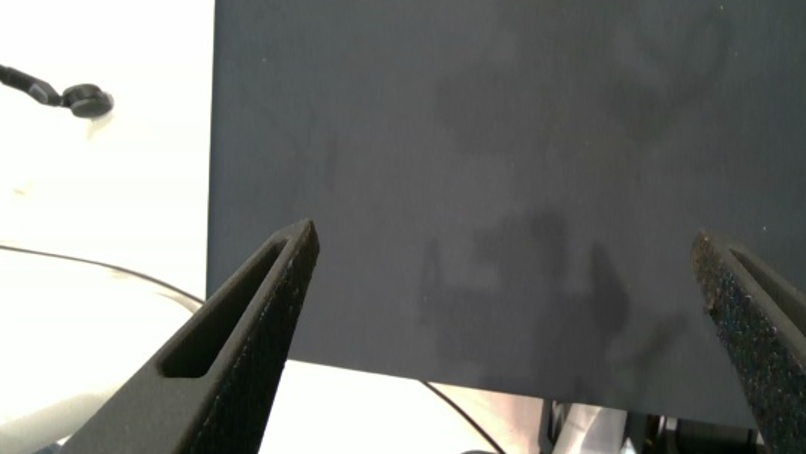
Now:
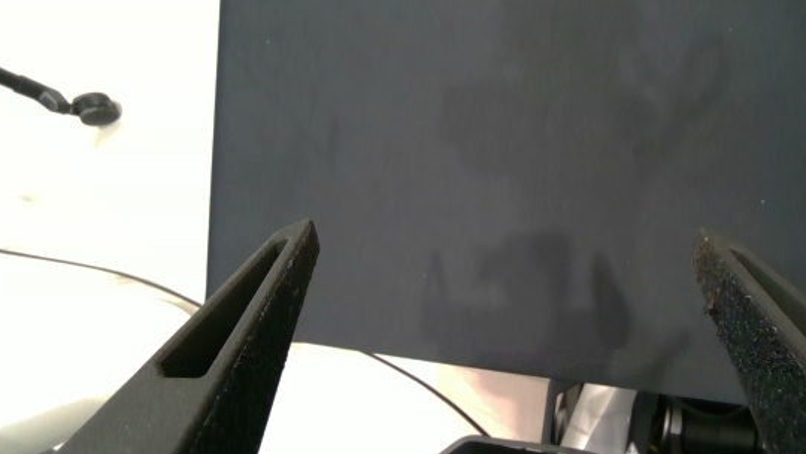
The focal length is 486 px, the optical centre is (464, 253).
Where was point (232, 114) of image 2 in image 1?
[229, 129]
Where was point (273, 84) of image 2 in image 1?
[271, 99]
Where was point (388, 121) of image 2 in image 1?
[389, 139]
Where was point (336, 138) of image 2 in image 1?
[336, 155]
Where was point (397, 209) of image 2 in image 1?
[398, 229]
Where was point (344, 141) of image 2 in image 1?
[343, 158]
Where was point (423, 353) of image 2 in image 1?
[423, 372]
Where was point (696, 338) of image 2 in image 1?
[697, 362]
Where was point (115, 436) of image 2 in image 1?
on the gripper
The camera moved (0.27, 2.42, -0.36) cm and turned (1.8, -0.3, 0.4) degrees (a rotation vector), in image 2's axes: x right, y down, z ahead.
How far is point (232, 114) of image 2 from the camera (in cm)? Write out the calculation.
Match in image 1: (229, 129)
Lens distortion: small
Without the rotation = (229, 129) rotated by (-1.8, 0.3, -0.4) degrees = (233, 147)
Disparity in y = 147 - 114 = 33 px
Pixels from centre = 147 - 253 = -106 px
Depth = (focal length * move down - pixels from centre * move ahead) / disparity = (486 * 2.42 - (-106) * (-0.36)) / 33 = (1176.12 - 38.16) / 33 = 1137.96 / 33 = 34.5 cm
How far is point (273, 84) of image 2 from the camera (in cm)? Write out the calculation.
Match in image 1: (271, 99)
Lens distortion: small
Without the rotation = (271, 99) rotated by (-1.8, 0.3, -0.4) degrees = (275, 117)
Disparity in y = 117 - 84 = 33 px
Pixels from centre = 117 - 253 = -136 px
Depth = (focal length * move down - pixels from centre * move ahead) / disparity = (486 * 2.42 - (-136) * (-0.36)) / 33 = (1176.12 - 48.96) / 33 = 1127.16 / 33 = 34.2 cm
